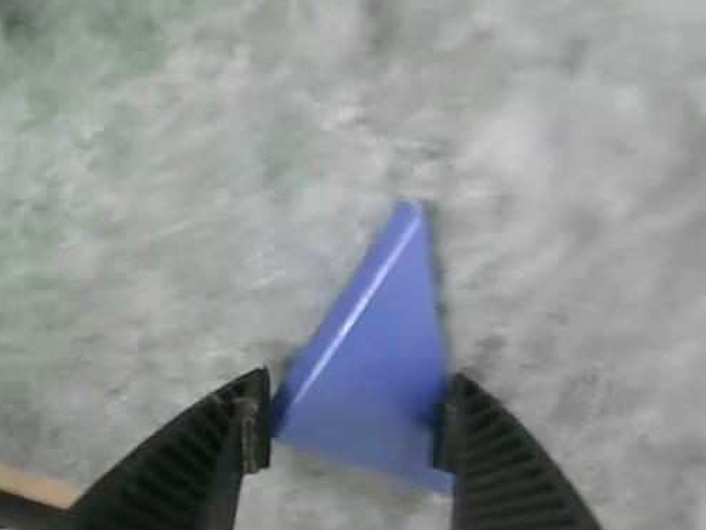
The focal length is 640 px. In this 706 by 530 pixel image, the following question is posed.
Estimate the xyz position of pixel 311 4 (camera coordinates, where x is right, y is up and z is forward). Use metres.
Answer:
(-0.006, 0.039, 0.099)

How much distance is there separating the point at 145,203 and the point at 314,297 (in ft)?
0.12

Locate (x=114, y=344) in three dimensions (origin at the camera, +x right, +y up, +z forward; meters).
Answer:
(-0.047, -0.016, 0.126)

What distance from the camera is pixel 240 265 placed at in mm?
119

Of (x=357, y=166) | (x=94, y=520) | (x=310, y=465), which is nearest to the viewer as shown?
(x=94, y=520)

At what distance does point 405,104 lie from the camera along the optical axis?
0.350 feet

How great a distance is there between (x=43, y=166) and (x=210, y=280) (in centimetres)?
3.5

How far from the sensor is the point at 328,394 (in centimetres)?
11.9

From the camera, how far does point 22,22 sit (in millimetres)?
98

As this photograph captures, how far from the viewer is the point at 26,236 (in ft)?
0.37

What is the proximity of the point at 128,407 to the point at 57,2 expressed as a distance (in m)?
0.08

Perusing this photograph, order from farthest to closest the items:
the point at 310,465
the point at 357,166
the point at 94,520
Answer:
the point at 310,465
the point at 357,166
the point at 94,520

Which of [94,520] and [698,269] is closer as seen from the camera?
[94,520]

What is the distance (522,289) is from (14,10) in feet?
0.32

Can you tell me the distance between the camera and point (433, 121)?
0.11 meters

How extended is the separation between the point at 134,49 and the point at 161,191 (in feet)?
0.08

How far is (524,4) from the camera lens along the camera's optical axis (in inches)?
3.98

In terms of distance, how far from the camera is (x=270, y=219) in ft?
0.38

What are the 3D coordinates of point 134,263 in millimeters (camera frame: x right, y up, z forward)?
(-40, 0, 117)

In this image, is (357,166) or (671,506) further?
(671,506)

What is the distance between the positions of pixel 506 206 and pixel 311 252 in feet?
0.12

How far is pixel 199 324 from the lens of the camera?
12.4cm

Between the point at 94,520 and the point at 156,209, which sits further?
the point at 156,209
